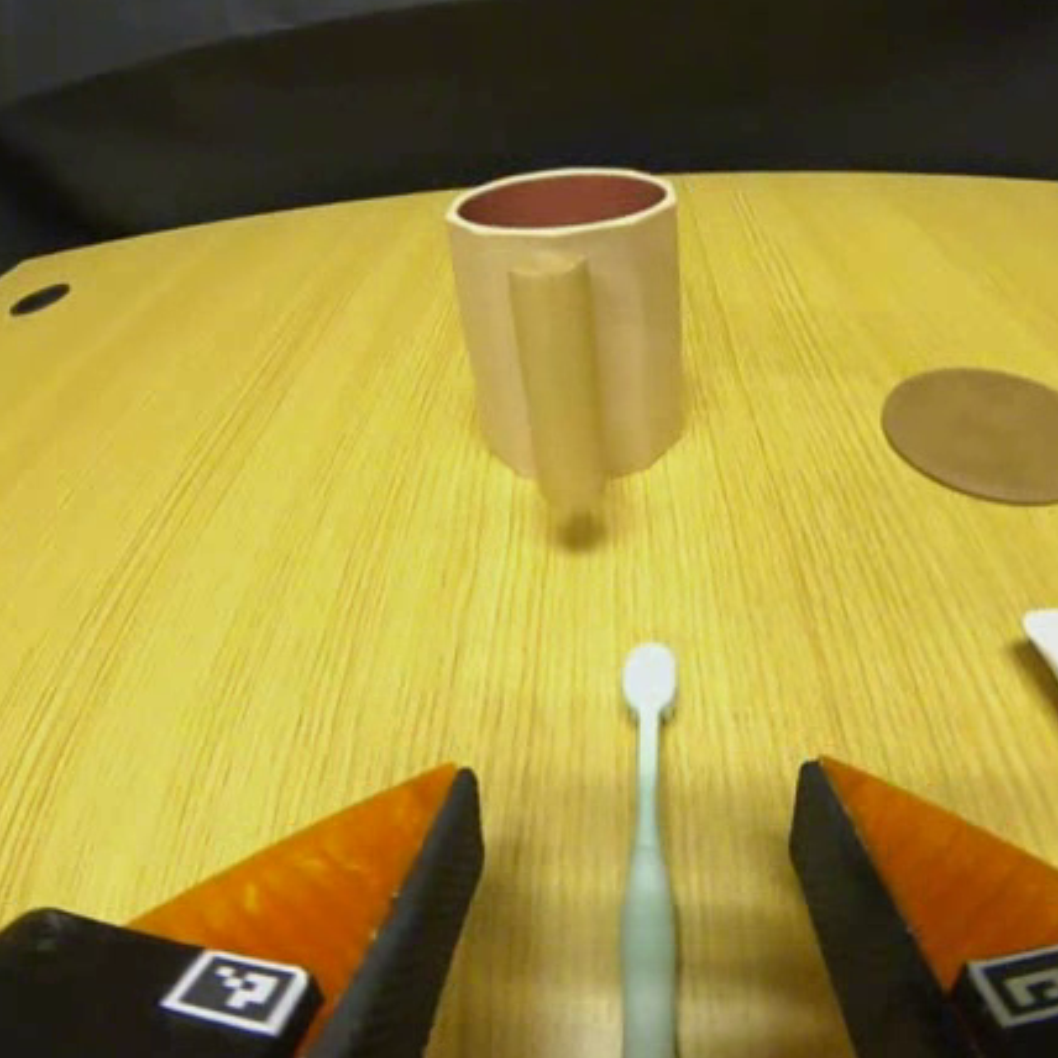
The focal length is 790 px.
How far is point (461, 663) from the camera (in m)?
0.194
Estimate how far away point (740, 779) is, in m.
0.164
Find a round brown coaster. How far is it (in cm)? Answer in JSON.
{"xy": [985, 428], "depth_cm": 26.9}
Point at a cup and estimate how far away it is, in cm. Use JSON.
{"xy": [567, 248], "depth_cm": 20.1}
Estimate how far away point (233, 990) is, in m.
0.062
